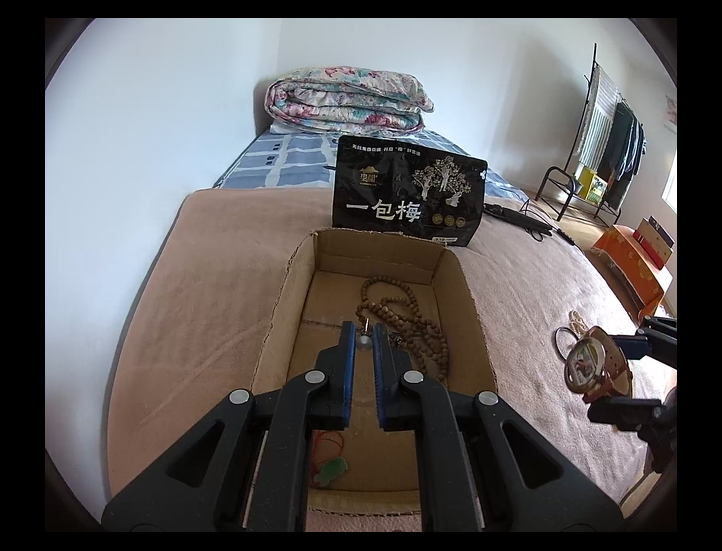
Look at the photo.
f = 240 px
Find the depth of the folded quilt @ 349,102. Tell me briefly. Maybe 0.861 m.
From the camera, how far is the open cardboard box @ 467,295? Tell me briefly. 0.227 m or so.
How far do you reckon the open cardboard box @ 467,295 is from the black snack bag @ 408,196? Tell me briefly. Just about 0.176 m.
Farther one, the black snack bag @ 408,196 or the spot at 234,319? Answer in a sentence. It would be the black snack bag @ 408,196.
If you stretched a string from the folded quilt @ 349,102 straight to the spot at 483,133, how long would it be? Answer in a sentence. It's about 1.188 m.
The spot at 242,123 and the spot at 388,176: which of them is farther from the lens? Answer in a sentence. The spot at 242,123 is deeper.
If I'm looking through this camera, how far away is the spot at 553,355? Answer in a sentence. It's about 0.241 m away.
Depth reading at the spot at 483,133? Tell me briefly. Estimated at 1.479 m.
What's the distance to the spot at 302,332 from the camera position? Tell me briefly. 0.237 m, roughly.
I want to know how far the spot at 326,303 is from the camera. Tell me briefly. About 0.265 m.
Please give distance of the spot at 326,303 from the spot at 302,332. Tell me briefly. ~0.044 m
